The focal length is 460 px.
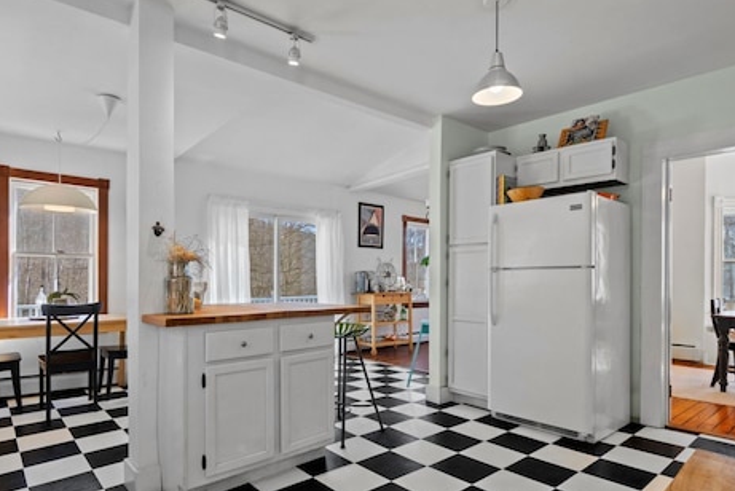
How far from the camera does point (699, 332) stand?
18.9 feet

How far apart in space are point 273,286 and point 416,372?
7.29 ft

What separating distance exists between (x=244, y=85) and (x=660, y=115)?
2997 millimetres

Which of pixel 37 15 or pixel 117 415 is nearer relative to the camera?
pixel 37 15

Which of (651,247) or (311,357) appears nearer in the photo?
(311,357)

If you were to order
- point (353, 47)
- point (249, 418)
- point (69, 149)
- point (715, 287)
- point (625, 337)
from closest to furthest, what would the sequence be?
point (249, 418) → point (353, 47) → point (625, 337) → point (69, 149) → point (715, 287)

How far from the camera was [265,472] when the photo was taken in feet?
7.71

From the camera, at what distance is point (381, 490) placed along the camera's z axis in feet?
7.33

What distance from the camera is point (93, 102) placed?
3441mm

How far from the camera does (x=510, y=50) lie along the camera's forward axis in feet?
9.69

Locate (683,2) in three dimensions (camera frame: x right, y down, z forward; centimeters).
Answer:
(158, -121, 250)

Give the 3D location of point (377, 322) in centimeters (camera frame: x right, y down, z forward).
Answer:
(12, 115, 663)

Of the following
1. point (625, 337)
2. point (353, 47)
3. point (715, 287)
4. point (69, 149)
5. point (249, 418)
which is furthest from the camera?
point (715, 287)

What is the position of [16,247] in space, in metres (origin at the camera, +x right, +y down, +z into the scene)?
(-3.26, 0.03, 4.08)

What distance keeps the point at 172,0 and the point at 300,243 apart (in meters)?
4.15

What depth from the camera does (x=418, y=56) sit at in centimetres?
300

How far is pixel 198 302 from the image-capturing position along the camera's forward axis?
250 centimetres

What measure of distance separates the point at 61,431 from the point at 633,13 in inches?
169

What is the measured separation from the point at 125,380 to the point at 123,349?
0.52 m

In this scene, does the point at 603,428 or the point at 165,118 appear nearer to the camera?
the point at 165,118

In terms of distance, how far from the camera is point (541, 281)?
3.18 m

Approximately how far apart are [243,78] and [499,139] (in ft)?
7.84

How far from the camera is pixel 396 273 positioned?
7128 millimetres
